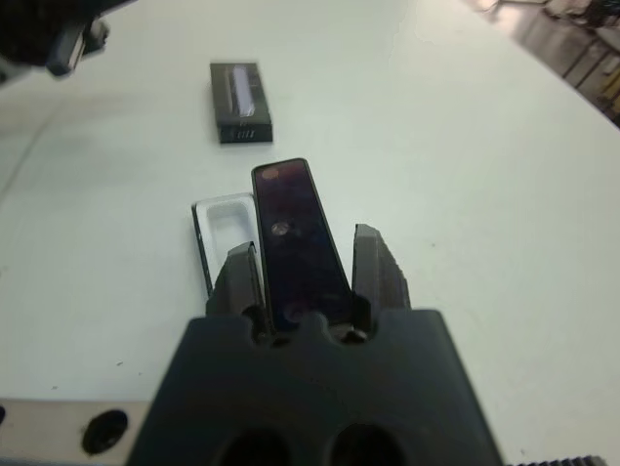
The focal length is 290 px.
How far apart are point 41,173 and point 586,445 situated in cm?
47.4

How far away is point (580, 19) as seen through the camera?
2752 millimetres

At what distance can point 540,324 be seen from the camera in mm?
219

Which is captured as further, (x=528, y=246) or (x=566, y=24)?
(x=566, y=24)

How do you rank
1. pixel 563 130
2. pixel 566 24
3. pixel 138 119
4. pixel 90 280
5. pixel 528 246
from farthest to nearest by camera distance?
pixel 566 24 > pixel 563 130 > pixel 138 119 > pixel 528 246 > pixel 90 280

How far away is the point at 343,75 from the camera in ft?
1.314

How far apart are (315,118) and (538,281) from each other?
0.277 meters

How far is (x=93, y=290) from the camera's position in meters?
0.205

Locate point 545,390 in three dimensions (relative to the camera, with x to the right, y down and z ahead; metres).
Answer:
(0.168, 0.112, 0.192)

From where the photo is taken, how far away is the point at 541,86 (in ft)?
1.445

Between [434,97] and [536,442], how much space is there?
38.6cm

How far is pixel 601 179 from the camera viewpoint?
329mm

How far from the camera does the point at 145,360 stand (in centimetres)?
18.3

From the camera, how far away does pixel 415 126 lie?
351mm

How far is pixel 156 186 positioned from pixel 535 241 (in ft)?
1.157

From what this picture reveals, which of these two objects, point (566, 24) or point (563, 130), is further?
point (566, 24)

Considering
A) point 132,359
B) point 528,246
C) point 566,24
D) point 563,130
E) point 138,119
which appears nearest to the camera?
point 132,359

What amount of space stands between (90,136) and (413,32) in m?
0.504

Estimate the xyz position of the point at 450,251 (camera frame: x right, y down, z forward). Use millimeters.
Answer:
(125, 16, 252)

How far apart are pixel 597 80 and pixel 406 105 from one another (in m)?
2.644

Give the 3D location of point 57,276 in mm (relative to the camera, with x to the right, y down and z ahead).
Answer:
(-179, 31, 208)

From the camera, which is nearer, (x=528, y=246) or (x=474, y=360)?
(x=474, y=360)

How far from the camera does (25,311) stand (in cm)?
19.3
